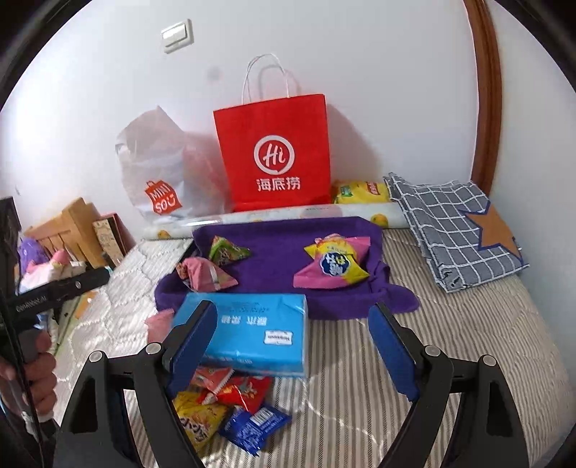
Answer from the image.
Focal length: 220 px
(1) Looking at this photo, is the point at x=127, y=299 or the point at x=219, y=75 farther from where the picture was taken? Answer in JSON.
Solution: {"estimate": "point at x=219, y=75"}
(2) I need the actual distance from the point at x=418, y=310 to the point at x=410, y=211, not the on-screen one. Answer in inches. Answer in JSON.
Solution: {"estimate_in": 7.4}
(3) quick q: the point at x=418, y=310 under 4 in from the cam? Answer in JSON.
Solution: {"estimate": false}
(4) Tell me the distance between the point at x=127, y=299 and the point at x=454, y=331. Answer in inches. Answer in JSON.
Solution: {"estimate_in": 21.7}
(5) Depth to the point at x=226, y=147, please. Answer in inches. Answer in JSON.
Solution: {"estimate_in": 16.7}
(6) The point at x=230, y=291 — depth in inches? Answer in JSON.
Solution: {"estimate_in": 13.2}
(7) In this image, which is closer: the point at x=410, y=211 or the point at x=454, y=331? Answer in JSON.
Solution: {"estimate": "point at x=454, y=331"}
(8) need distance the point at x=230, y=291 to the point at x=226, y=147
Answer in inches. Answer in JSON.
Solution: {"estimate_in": 11.6}
